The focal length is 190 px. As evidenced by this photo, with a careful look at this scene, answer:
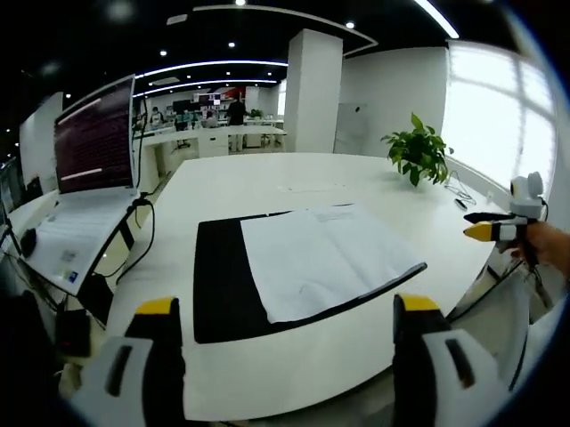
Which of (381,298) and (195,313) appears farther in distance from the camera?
(381,298)

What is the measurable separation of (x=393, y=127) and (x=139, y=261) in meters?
3.289

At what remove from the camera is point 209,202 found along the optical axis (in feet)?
1.819

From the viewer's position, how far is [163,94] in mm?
4810

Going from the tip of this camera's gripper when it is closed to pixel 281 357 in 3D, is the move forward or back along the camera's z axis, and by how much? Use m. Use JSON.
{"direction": "forward", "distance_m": 0.083}

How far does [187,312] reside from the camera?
240 millimetres

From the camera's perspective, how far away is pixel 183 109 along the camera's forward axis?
14.036ft

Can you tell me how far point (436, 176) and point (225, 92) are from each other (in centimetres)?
724.4

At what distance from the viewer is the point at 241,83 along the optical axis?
5.634 meters

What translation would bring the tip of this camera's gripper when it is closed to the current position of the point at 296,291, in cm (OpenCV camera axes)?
(1.2, 7.3, 18.1)

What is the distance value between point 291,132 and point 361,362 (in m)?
3.094

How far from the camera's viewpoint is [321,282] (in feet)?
1.024

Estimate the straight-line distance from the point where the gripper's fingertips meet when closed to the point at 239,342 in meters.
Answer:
0.172

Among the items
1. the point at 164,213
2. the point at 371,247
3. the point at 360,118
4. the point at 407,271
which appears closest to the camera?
the point at 407,271

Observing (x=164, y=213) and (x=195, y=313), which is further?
(x=164, y=213)

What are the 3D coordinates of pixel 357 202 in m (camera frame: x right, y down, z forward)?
(0.242, -0.038, 0.613)

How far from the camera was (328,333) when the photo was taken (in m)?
0.233

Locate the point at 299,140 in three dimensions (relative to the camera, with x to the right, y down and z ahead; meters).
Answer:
(0.201, -1.158, 2.836)

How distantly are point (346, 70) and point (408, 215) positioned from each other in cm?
416.0

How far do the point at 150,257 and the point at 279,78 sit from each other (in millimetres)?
7399

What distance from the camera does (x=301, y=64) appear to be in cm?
218.1

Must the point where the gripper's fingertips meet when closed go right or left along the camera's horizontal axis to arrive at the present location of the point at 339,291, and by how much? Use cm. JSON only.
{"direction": "right", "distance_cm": 8.7}

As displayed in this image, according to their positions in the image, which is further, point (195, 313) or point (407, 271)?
point (407, 271)

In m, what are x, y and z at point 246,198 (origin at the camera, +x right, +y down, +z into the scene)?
(-0.130, -0.047, 0.587)

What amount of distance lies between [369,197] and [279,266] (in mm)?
473

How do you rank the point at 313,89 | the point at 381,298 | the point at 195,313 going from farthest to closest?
1. the point at 313,89
2. the point at 381,298
3. the point at 195,313

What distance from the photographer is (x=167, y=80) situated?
12.610 ft
